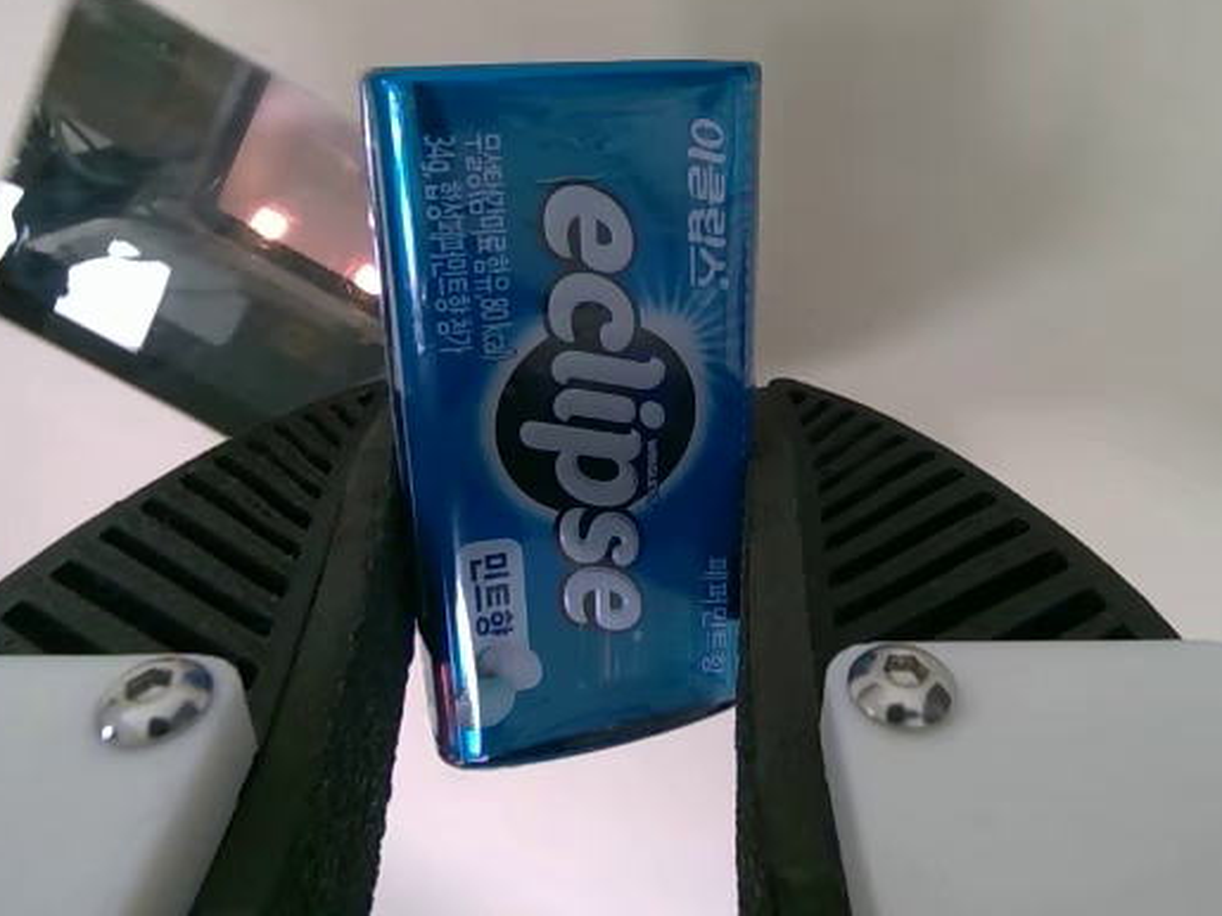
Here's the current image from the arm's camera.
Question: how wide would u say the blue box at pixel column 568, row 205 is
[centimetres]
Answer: 3.6 centimetres

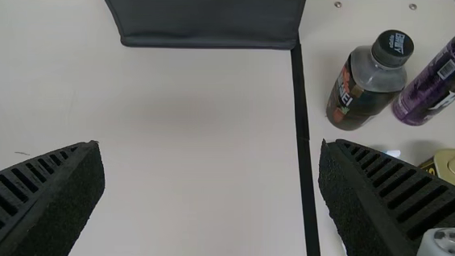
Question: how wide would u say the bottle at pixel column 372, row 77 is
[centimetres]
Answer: 7.8 centimetres

